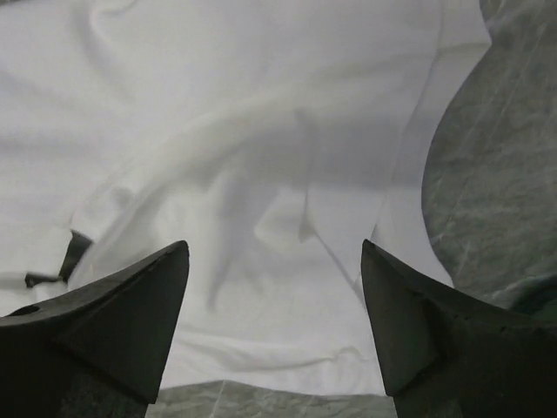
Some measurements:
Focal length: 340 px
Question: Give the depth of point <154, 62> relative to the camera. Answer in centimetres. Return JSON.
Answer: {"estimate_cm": 17.5}

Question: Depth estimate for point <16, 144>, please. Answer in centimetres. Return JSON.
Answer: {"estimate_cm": 18.8}

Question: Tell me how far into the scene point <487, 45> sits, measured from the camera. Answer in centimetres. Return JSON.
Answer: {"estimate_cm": 18.0}

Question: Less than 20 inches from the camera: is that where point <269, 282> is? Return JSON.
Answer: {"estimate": true}

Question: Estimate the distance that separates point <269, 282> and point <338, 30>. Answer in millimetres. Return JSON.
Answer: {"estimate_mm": 158}

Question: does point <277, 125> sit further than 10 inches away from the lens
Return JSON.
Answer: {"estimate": false}

